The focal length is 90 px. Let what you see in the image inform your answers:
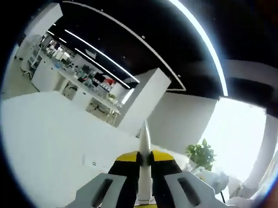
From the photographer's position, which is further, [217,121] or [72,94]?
[72,94]

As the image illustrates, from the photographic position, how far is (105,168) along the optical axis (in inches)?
10.76

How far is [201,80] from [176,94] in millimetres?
1409

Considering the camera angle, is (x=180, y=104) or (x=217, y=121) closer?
(x=217, y=121)

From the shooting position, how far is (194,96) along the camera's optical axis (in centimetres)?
279.6

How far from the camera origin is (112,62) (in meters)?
4.215

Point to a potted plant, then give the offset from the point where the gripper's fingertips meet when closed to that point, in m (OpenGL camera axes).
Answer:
(200, 151), offset (0.562, -0.362, -0.569)

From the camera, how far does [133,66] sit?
3.703 meters

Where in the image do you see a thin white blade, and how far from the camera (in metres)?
(144,143), 0.100 metres

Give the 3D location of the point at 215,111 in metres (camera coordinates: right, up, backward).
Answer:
(2.069, -0.065, -2.030)

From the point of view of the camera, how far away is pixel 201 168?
0.593 meters

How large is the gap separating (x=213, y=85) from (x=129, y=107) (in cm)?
258.0

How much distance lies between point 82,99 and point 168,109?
288.2 cm

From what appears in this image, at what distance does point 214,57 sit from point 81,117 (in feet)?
6.882

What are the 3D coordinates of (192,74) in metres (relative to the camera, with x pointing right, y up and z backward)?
(1.416, 0.995, -2.251)

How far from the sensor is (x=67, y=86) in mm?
2531

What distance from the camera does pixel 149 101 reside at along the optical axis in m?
2.883

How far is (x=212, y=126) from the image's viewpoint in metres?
1.948

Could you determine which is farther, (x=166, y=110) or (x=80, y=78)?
(x=80, y=78)
